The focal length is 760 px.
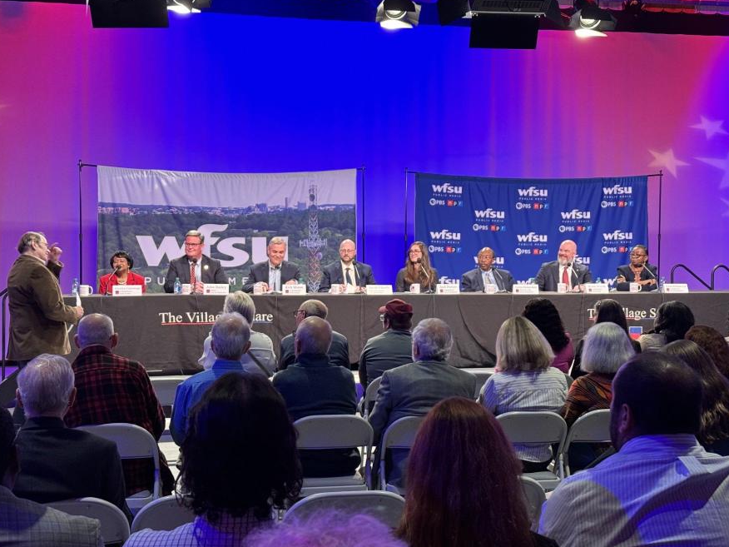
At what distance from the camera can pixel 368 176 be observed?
31.2 feet

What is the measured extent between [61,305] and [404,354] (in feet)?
8.25

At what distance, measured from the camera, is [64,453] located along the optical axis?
2160mm

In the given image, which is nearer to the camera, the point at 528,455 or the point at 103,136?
the point at 528,455

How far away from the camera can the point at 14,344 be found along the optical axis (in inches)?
204

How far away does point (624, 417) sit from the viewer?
5.48 feet

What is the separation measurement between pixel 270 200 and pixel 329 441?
596 centimetres

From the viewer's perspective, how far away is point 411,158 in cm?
960

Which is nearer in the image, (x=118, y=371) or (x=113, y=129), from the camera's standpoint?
(x=118, y=371)

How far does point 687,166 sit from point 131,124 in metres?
7.10

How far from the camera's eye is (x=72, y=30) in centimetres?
874

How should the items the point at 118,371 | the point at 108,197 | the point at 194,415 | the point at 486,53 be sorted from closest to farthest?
1. the point at 194,415
2. the point at 118,371
3. the point at 108,197
4. the point at 486,53

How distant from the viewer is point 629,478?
153 cm

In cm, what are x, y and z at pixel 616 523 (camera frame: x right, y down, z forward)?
(50, 50, 151)

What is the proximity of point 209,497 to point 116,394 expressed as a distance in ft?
5.74

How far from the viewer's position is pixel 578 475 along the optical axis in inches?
62.4

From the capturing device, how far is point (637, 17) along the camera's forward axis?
979 centimetres

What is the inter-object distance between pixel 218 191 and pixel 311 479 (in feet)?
19.4

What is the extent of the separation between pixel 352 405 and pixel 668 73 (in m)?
8.43

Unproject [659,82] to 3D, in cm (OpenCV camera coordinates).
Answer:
(391, -253, 999)

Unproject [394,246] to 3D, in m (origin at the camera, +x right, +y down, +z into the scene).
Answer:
(0.38, -0.35, 9.57)

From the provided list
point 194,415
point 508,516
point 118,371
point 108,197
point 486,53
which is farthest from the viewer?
point 486,53
